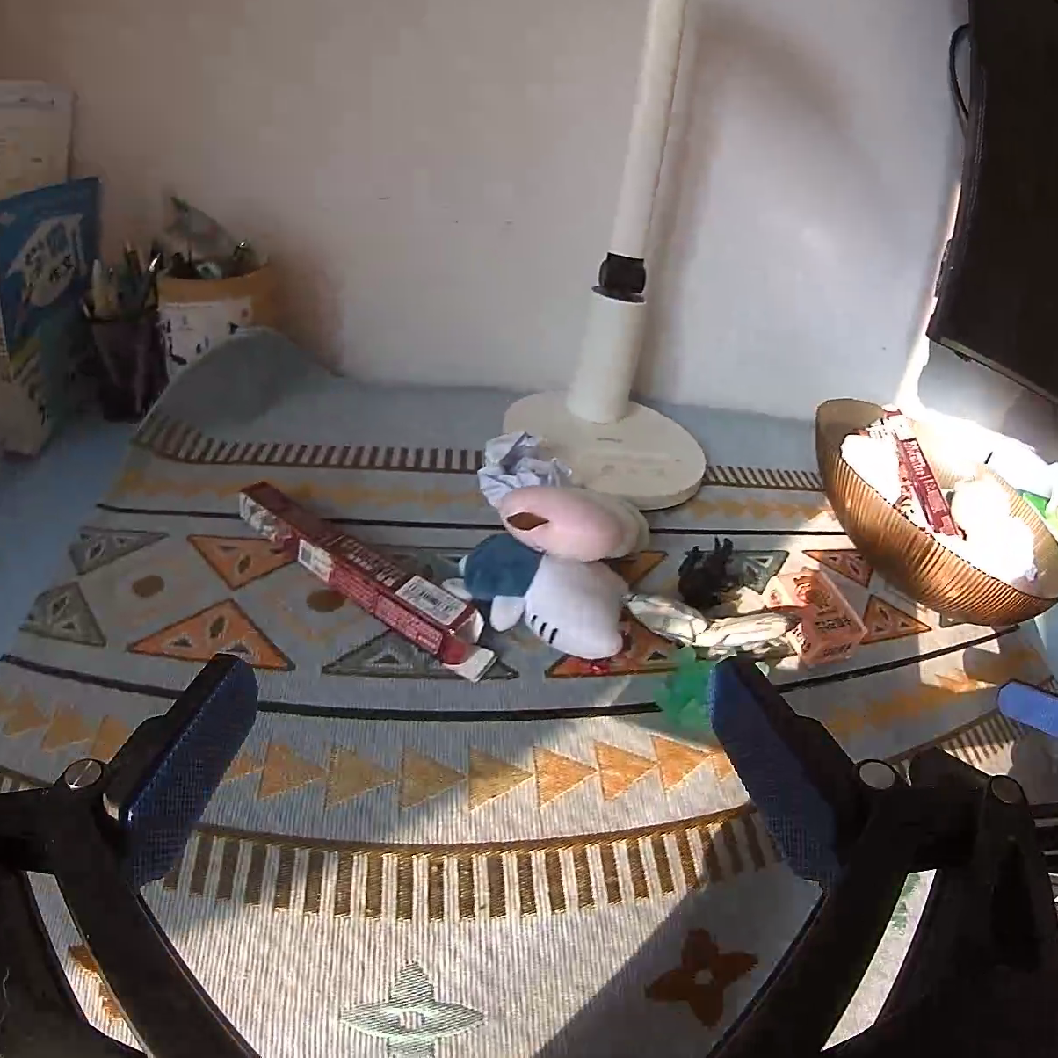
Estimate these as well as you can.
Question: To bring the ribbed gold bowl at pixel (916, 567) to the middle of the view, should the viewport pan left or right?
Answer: right

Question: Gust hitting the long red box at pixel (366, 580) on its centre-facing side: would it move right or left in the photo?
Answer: left

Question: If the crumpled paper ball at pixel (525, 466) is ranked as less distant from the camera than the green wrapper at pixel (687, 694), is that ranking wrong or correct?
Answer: wrong

